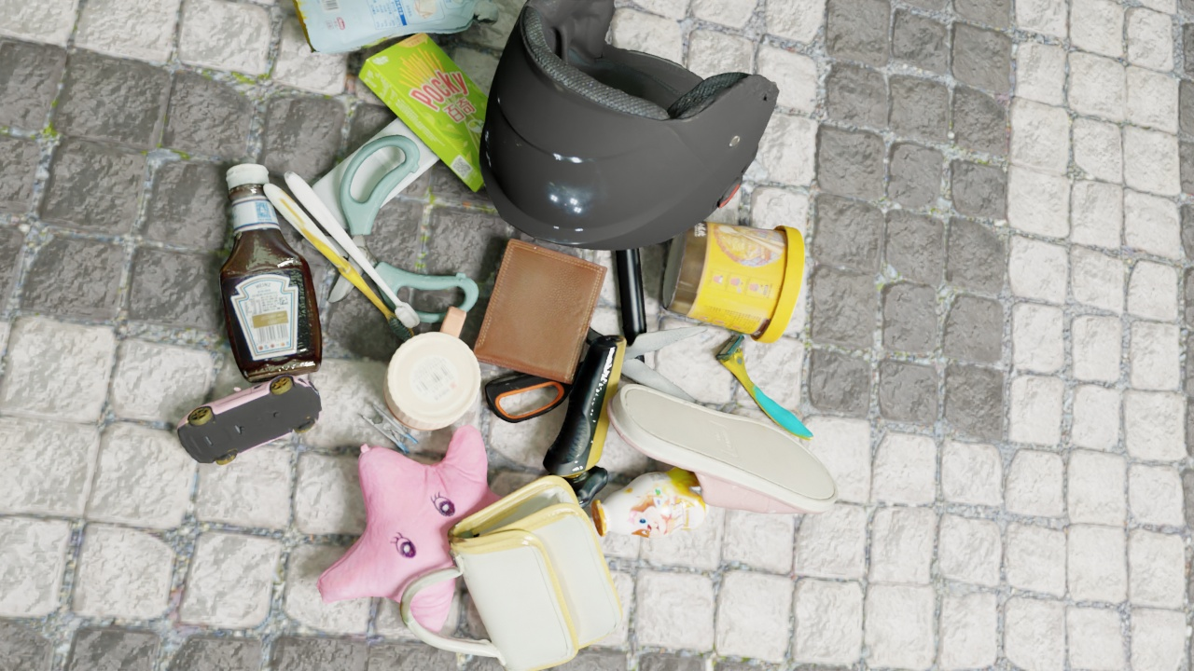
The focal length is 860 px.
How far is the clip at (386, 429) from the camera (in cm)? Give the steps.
Opposite edges: (368, 402), (417, 443)
Actual size parallel to the image plane ≈ 6.0 cm
Apparent size = sqrt((417 - 368)^2 + (443 - 402)^2) = 64 px
Distance from the camera = focal length * actual size / apparent size = 860 * 6.0 / 64 = 80.6 cm
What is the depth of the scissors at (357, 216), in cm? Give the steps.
Opposite edges: (335, 165), (474, 305)
Actual size parallel to the image plane ≈ 18.5 cm
Apparent size = sqrt((474 - 335)^2 + (305 - 165)^2) = 197 px
Distance from the camera = focal length * actual size / apparent size = 860 * 18.5 / 197 = 80.8 cm
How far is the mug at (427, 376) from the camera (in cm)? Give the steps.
Opposite edges: (449, 307), (449, 426)
Actual size parallel to the image plane ≈ 10.7 cm
Apparent size = 426 - 307 = 119 px
Distance from the camera = focal length * actual size / apparent size = 860 * 10.7 / 119 = 77.3 cm
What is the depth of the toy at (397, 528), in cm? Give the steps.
Opposite edges: (475, 427), (414, 617)
Actual size parallel to the image plane ≈ 17.7 cm
Apparent size = sqrt((475 - 414)^2 + (617 - 427)^2) = 200 px
Distance from the camera = focal length * actual size / apparent size = 860 * 17.7 / 200 = 76.1 cm
